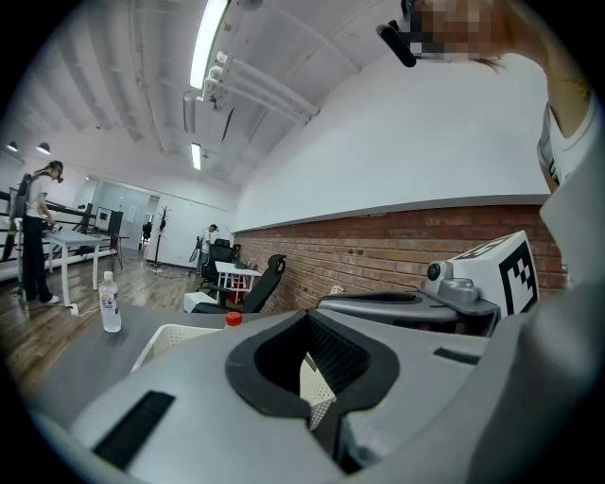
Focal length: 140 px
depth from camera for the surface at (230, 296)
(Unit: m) ~2.56 metres
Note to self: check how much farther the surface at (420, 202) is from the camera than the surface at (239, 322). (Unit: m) ~0.26 metres
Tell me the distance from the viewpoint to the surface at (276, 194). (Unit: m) ~1.79 metres
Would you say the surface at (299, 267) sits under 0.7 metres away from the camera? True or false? false
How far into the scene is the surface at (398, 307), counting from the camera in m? ~0.09 metres
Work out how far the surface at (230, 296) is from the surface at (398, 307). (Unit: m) ~3.10 metres
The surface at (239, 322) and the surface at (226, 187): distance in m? ~5.24 metres
